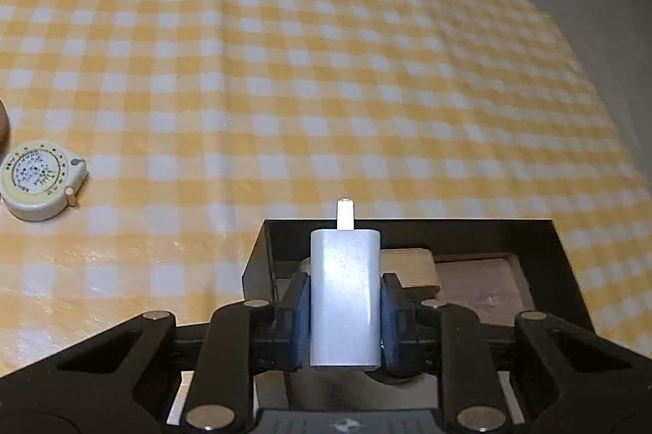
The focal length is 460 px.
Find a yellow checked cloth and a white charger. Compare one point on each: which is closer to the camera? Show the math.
Yellow checked cloth: pixel (232, 71), depth ≈ 35.6 cm
White charger: pixel (345, 256), depth ≈ 13.8 cm
Depths: 13.8 < 35.6
Answer: white charger
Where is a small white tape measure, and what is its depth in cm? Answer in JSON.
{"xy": [40, 176], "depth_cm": 23.4}
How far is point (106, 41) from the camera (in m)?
0.328
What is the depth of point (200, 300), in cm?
24.5
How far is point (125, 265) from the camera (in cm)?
24.0
